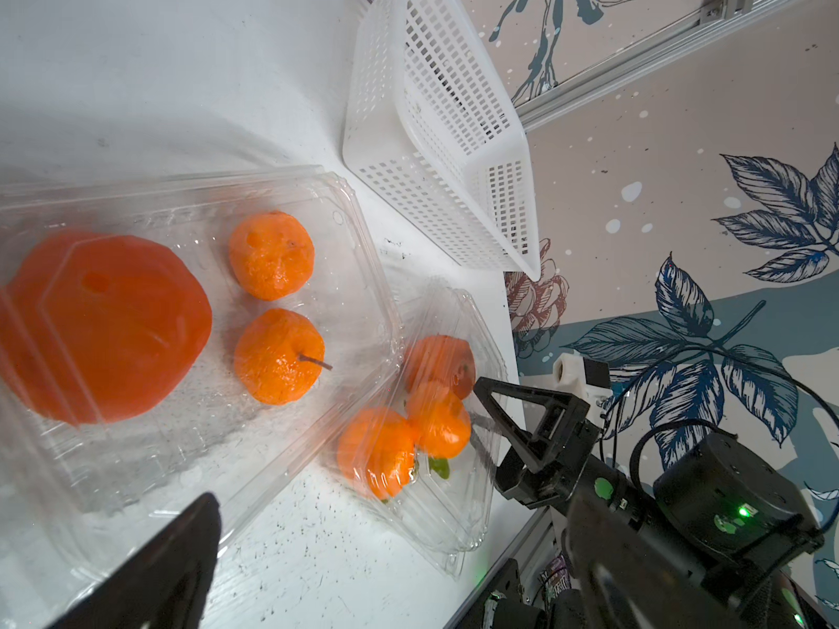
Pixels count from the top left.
**With the gripper camera fixed, should the container at (74, 492) be shifted right or left to centre it horizontally?**
right

**Is the large orange at (280, 337) more than 20 cm from the gripper's fingertips in a straight line? Answer yes or no.**
no

**In the image, should the large orange at (280, 337) move up or down to reach the container at (74, 492)?**
down

